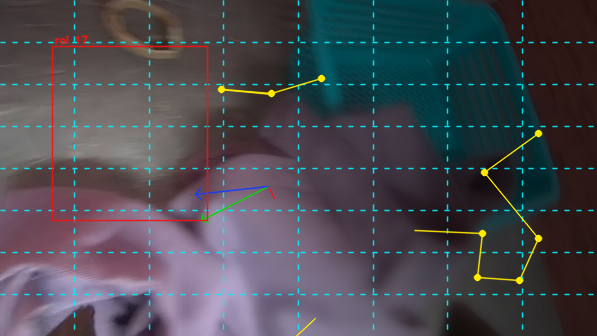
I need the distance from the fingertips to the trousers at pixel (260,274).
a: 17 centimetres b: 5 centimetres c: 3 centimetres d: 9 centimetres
a

